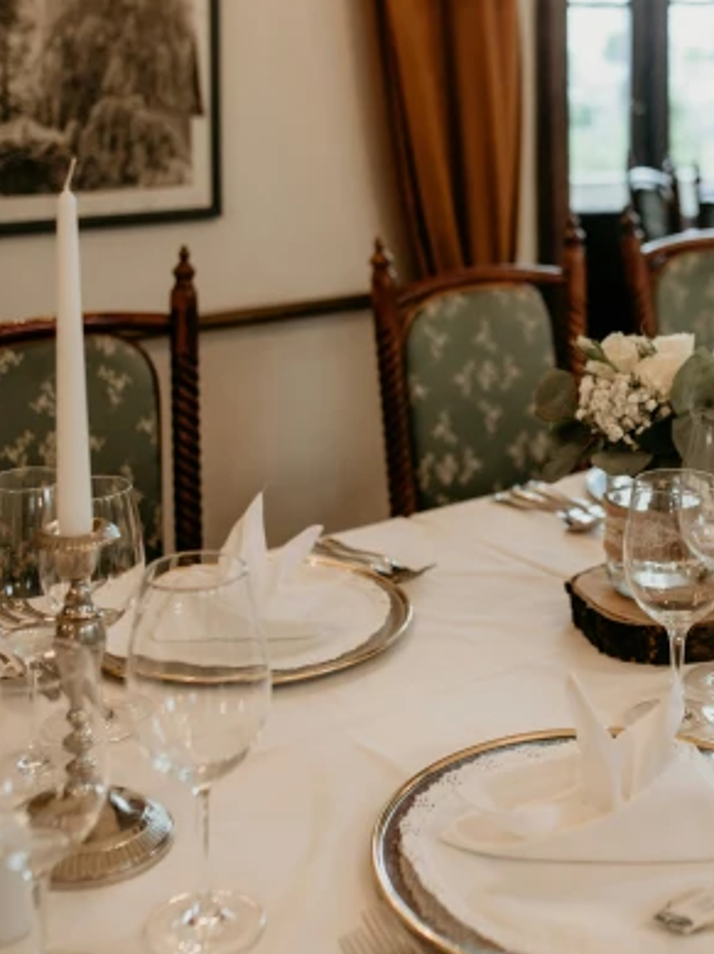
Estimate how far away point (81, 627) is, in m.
1.070
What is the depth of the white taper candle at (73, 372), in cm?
118.5
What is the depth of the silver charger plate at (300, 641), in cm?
146.1
